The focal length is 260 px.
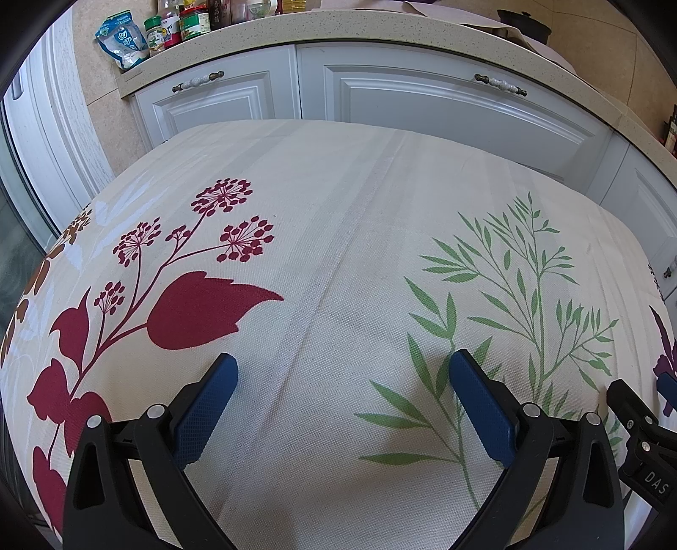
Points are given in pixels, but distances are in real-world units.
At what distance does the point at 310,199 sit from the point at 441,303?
4.54 inches

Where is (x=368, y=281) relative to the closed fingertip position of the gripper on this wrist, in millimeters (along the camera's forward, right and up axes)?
(5, 14, 36)

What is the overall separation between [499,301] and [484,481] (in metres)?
0.10

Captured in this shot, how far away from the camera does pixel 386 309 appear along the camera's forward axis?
12.5 centimetres

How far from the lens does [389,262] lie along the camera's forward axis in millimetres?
143

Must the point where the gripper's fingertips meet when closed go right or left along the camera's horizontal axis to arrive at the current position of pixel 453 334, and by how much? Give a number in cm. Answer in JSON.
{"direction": "right", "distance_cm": 5.4}

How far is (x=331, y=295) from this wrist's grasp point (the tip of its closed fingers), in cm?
2.9

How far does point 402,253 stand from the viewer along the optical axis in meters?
0.15

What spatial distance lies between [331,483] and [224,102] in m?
0.58

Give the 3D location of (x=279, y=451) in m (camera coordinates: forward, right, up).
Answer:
(0.087, -0.025, -0.067)

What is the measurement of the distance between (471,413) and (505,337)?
52 millimetres

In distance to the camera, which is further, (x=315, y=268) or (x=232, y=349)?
(x=315, y=268)

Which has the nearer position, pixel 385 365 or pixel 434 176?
pixel 385 365

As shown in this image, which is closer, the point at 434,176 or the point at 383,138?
the point at 434,176

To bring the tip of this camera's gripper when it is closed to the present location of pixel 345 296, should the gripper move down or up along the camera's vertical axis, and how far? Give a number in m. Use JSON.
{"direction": "up", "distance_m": 0.028}

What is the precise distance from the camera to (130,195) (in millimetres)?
213

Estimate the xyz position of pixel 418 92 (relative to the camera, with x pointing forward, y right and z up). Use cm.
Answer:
(37.5, 14.4, 35.9)

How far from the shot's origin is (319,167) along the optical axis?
0.687 ft

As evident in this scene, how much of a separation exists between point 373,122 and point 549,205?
37.6cm

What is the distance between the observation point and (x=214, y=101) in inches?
14.83

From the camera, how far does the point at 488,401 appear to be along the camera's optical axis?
0.07 m

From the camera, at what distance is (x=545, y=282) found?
0.13 meters

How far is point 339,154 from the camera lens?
0.23 meters

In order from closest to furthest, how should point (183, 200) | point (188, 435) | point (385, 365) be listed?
point (188, 435), point (385, 365), point (183, 200)

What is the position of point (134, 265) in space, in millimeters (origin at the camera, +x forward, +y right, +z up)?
(147, -155, 14)

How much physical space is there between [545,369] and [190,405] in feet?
0.53

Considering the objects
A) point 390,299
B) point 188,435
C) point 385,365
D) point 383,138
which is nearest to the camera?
point 188,435
